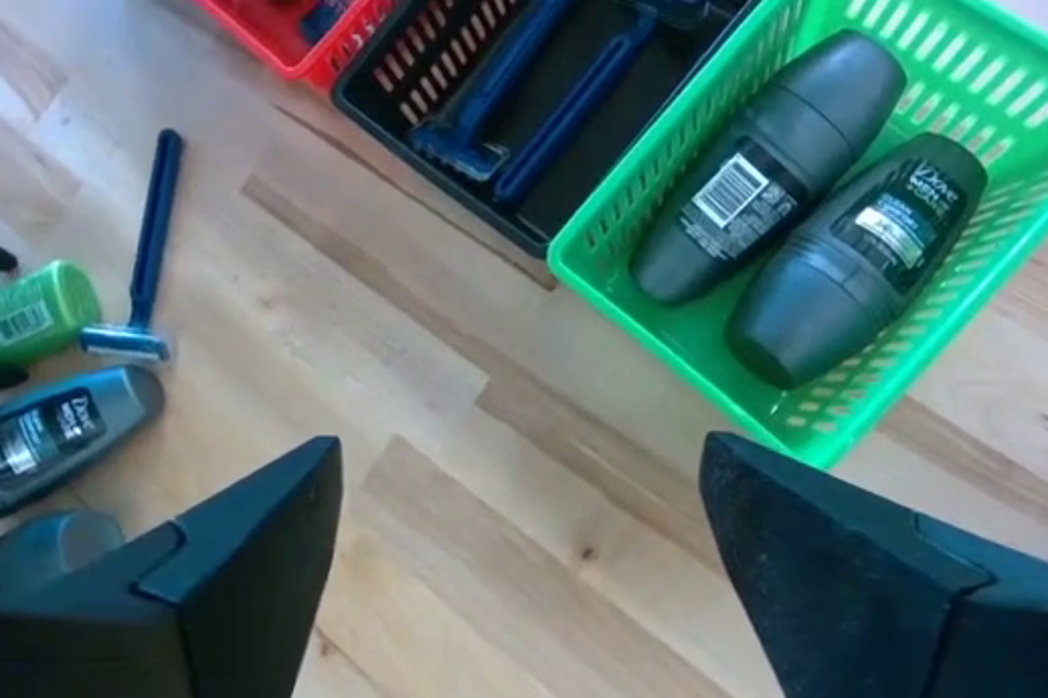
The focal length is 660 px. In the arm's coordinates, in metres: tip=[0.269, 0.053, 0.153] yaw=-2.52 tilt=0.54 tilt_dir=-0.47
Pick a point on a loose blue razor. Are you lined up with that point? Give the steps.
Loose blue razor: at (150, 241)
Spot straight below the gripper: (610, 452)
Offset right in the image ≈ -0.216 m
Offset up in the image ≈ 0.100 m
Image right, in the arm's axes = (cos(yaw), sin(yaw)) = (cos(-2.52), sin(-2.52)) = (-0.813, -0.582)
Image up, in the arm's axes = (-sin(yaw), cos(yaw)) = (0.582, -0.813)
Move = offset right × image right + offset up × image up = -0.216 × (-0.813, -0.582) + 0.100 × (0.582, -0.813) = (0.234, 0.044) m
Goal = tip + move = (0.269, 0.053) + (0.234, 0.044) = (0.503, 0.097) m
Length of the move = √(0.234² + 0.044²) = 0.238 m
Lined up (within 0.02 m)? 0.238 ≥ 0.02, so no
